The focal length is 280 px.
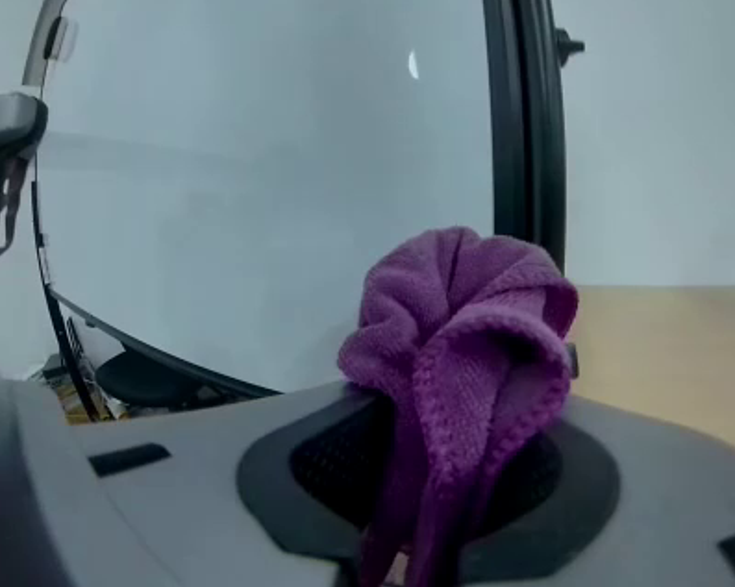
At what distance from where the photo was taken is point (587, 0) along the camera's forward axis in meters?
0.366

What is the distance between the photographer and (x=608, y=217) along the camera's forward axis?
0.546 meters

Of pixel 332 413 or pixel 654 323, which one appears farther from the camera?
pixel 654 323

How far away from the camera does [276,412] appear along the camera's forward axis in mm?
82

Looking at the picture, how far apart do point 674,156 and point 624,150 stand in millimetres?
152

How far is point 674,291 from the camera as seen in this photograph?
0.470m

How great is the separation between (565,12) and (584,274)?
0.801 m

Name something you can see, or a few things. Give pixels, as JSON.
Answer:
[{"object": "cloth", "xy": [461, 330]}]

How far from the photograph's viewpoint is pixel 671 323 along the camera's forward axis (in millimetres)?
383

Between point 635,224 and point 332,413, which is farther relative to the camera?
point 635,224

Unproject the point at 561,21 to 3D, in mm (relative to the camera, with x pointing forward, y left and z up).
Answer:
(431, -512, 761)

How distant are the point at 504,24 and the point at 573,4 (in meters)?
0.874

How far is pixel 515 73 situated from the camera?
4.41 inches

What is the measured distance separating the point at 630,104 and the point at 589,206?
322 mm

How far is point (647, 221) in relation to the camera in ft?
1.599

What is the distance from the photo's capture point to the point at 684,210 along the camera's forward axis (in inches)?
16.46

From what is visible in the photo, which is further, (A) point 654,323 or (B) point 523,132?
(A) point 654,323

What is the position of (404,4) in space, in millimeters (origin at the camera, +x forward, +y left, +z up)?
(257, -27, 383)
